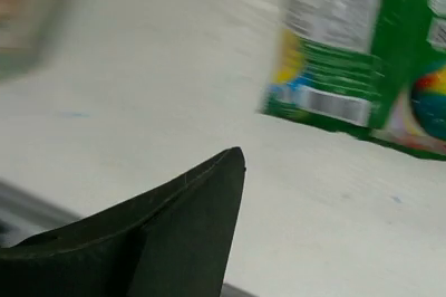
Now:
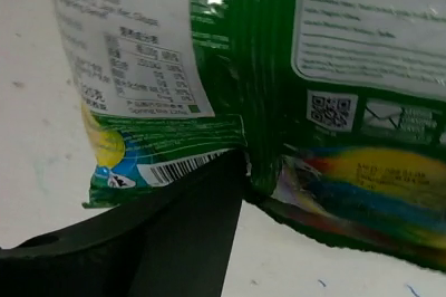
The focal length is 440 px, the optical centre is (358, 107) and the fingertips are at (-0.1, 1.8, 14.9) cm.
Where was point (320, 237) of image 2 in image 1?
[409, 152]
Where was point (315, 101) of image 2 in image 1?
[437, 26]
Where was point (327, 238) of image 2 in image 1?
[413, 152]
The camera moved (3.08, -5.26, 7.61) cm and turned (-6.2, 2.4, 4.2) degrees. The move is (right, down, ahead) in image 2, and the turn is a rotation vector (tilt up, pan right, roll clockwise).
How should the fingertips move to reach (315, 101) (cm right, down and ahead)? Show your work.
Match in image 1: (437, 26)
Lens distortion: small
Corrected for the turn = (437, 26) rotated by (6.2, -2.4, -4.2) degrees = (412, -29)
Disparity in y = -29 − 101 = -130 px
Pixels from centre = -29 − 107 = -136 px
Depth = (focal length × move down − pixels from centre × move ahead) / disparity = (440 × (-5.26) − (-136) × 7.61) / (-130) = (-2314.4 − (-1034.96)) / (-130) = -1279.44 / (-130) = 9.8 cm
Right of the camera = (x − centre x) × depth / focal length = (315 − 358) × 9.8 / 440 = -1.0 cm
Down from the camera = (y − centre y) × depth / focal length = (101 − 107) × 9.8 / 440 = -0.1 cm
From the fingertips = (right, down, depth) − fingertips = (-1.0, -0.1, 9.8) − (-0.1, 1.8, 14.9) = (-0.9, -1.9, -5.1) cm
Is that point where the fingertips would close? no
